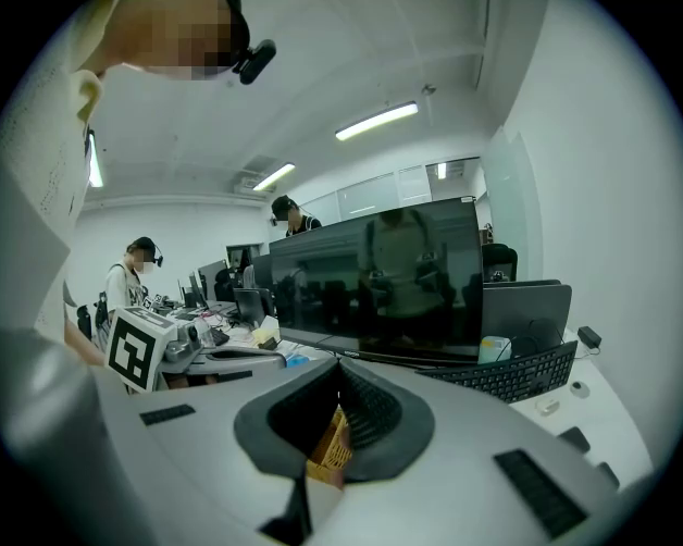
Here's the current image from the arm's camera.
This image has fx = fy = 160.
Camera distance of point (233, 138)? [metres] 2.080
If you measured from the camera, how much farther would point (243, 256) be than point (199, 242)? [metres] 0.938
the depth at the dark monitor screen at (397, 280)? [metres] 0.350
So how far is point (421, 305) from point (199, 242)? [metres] 4.352
